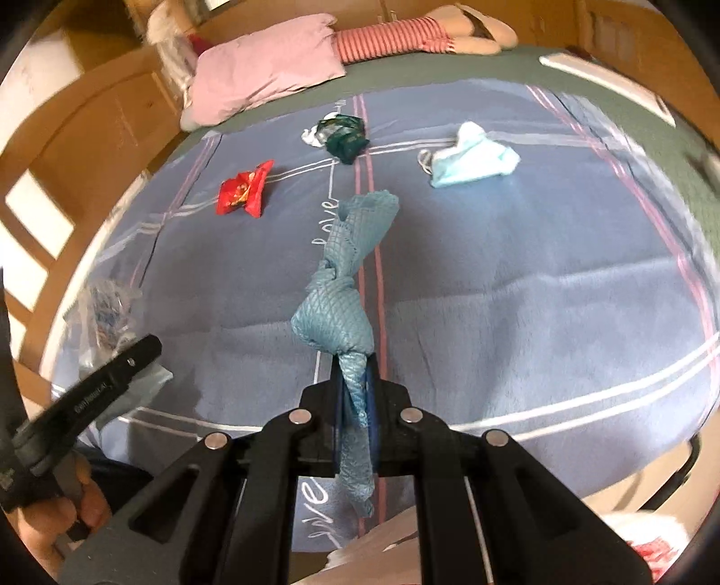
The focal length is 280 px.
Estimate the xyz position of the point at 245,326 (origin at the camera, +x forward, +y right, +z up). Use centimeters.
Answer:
(21.1, -9.0, -2.8)

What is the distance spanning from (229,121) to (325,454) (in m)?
0.872

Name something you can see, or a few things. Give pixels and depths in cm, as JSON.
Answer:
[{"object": "bed", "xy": [540, 279], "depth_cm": 16.7}]

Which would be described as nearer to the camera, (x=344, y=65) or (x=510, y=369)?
(x=510, y=369)

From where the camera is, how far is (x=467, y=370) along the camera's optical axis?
0.151m

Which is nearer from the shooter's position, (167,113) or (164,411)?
(164,411)

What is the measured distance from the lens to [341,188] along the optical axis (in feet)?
0.919

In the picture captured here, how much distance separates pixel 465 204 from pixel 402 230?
0.065 meters

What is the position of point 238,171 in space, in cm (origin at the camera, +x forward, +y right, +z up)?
(38.3, -18.7, 19.2)

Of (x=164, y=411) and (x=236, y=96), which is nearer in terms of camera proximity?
(x=164, y=411)

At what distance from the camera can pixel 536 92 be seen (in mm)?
321

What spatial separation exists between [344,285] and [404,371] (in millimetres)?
74

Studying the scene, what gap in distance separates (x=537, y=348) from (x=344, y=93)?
600 millimetres

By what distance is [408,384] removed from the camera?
156 mm

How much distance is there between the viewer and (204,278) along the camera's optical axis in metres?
0.260

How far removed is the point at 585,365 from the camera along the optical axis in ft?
0.419

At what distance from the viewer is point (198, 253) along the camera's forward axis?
0.288 meters

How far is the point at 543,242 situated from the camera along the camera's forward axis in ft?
0.599
